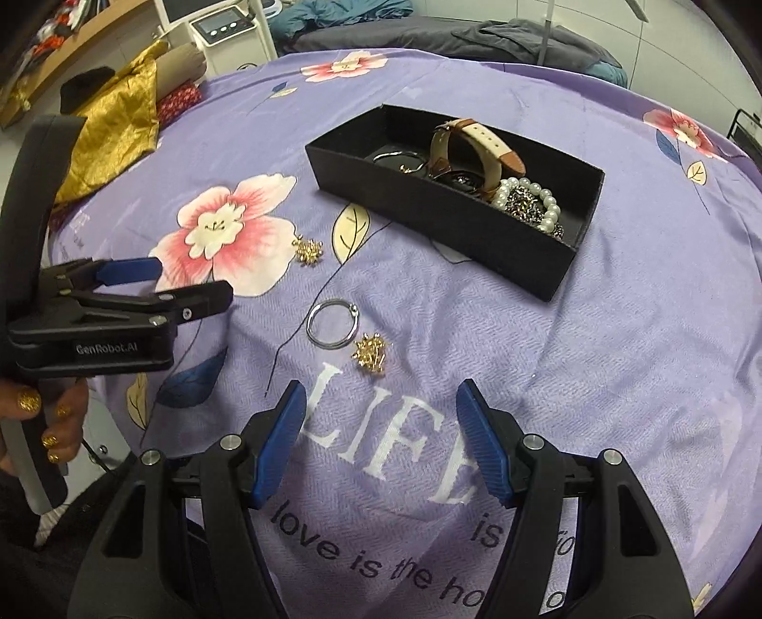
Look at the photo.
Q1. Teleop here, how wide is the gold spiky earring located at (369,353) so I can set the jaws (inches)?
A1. 0.6 in

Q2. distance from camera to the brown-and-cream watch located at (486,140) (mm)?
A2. 142 mm

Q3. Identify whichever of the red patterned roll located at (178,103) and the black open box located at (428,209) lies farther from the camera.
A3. the red patterned roll

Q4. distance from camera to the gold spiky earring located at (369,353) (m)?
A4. 0.141 m

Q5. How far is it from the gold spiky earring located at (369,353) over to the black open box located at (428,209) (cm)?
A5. 8.8 cm

